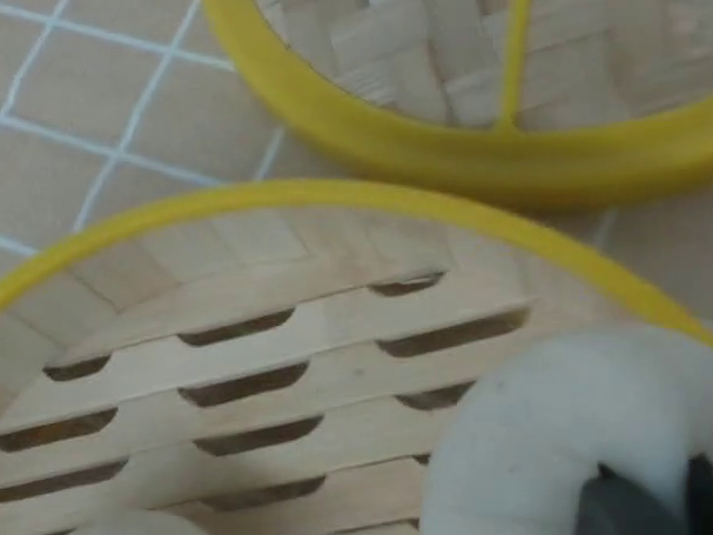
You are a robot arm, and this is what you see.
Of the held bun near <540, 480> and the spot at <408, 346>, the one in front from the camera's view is the held bun near <540, 480>.
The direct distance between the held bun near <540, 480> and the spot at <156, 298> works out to 6 inches.
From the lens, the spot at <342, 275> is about 10 inches away.
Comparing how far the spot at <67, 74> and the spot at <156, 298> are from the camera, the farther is the spot at <67, 74>.
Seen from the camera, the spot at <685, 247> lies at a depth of 12 inches.
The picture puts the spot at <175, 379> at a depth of 10 inches.
